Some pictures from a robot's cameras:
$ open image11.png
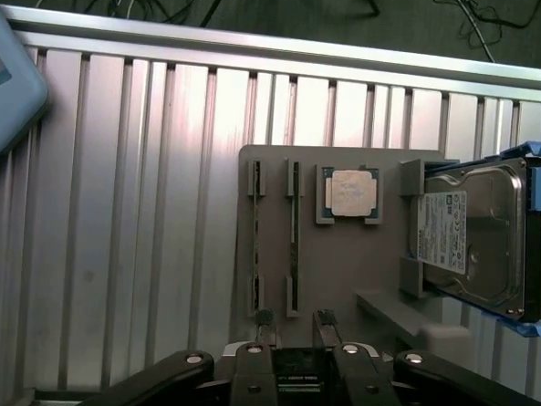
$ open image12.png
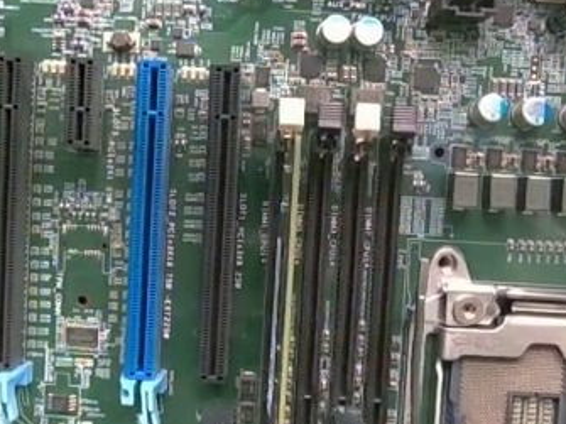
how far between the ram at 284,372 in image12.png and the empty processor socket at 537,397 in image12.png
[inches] 3.0
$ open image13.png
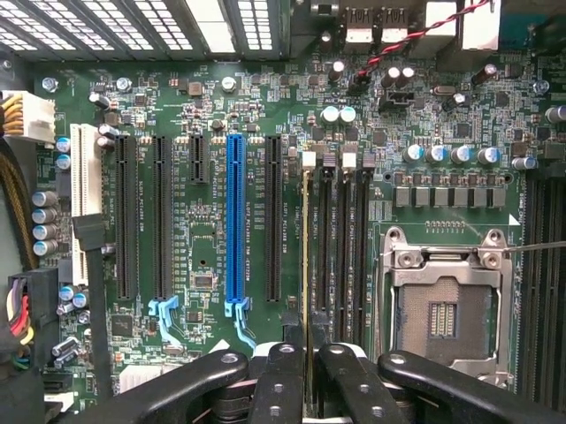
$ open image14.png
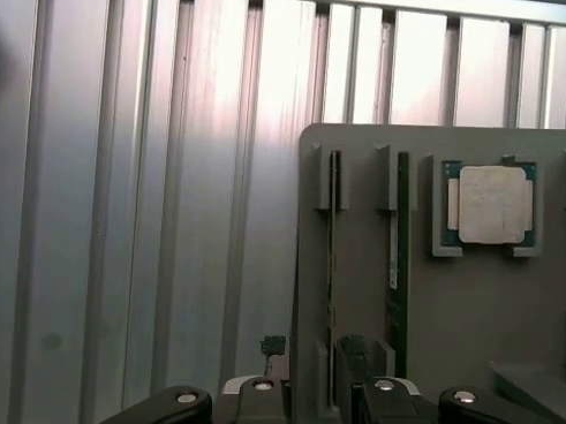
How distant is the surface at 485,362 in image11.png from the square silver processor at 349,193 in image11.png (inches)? 9.3
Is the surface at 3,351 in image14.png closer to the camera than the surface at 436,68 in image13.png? no
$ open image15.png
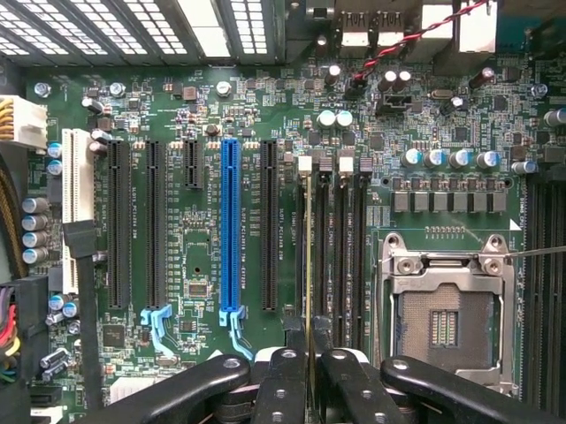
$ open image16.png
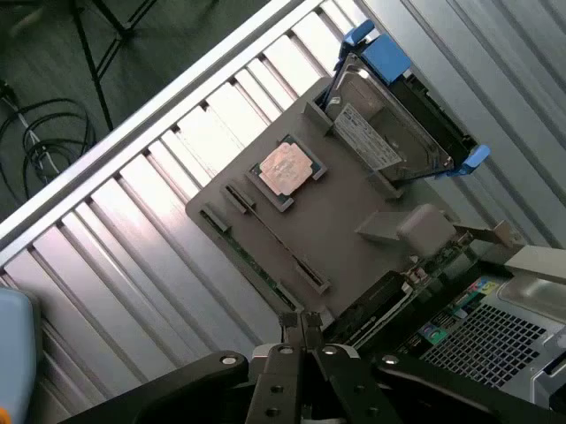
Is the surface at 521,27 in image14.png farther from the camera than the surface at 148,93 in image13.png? yes
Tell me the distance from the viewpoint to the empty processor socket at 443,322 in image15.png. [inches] 7.4
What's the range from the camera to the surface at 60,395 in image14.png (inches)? 10.2
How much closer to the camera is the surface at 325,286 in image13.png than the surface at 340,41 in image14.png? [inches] 2.9
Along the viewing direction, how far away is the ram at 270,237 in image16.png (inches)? 14.3
